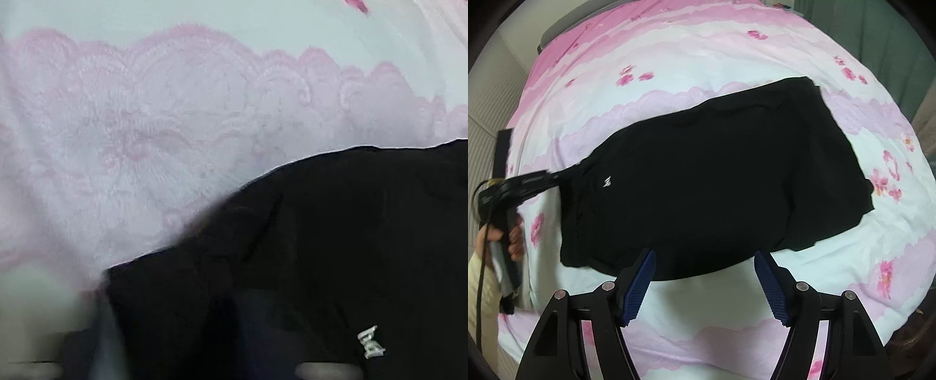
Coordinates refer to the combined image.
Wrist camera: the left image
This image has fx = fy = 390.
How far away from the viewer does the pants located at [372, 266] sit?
19.0 cm
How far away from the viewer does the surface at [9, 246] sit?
13.0 cm
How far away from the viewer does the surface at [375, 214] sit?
20.1 cm
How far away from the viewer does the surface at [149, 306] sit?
13.5 cm
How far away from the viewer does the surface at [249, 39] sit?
19.7 cm
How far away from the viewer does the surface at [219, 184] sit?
17.3 cm
